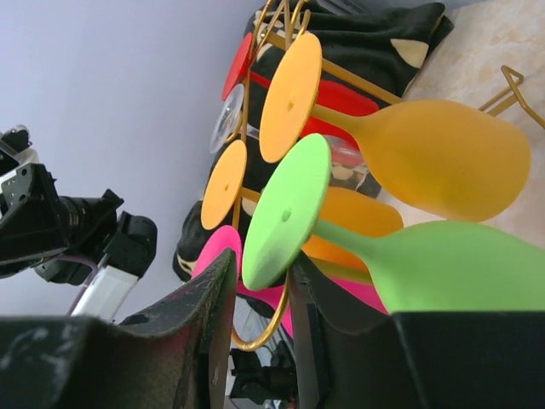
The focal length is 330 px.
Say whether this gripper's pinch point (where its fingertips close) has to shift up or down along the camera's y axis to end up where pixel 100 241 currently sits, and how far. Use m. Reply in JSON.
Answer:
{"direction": "down", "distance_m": 0.028}

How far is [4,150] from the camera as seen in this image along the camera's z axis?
374 mm

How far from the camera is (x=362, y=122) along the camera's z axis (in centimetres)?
21.3

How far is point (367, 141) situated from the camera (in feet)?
0.696

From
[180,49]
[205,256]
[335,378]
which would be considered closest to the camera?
[335,378]

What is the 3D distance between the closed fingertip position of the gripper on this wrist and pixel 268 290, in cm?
10.2

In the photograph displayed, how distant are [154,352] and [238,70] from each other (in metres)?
0.331

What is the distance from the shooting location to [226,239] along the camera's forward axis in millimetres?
224

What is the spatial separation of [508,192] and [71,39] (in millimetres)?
764

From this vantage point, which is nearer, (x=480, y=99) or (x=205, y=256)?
(x=205, y=256)

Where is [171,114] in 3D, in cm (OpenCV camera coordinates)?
(-22.5, -20.6, 74.1)

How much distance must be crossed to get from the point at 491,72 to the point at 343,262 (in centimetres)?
42.7

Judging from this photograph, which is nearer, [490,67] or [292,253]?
[292,253]

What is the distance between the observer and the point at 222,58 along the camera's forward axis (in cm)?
72.9

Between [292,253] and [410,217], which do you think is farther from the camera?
[410,217]

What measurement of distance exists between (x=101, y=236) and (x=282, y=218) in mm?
404

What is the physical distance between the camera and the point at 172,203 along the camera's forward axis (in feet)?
2.665

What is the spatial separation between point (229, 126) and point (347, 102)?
0.477 ft

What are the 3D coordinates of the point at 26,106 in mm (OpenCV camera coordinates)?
(-493, -201, 662)

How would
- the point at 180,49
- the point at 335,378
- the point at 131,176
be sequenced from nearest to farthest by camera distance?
the point at 335,378, the point at 180,49, the point at 131,176

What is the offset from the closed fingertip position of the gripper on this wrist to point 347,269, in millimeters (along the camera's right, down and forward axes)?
(52, 20, 67)

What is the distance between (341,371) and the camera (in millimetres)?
54

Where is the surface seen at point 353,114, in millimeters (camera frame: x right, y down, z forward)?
(91, -103, 371)

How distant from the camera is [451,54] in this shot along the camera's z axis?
1.778 feet

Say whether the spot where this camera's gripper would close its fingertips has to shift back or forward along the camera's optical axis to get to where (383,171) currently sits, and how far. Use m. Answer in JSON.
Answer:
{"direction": "forward", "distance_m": 0.066}

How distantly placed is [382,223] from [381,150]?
0.106 m

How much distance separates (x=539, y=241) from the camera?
358 mm
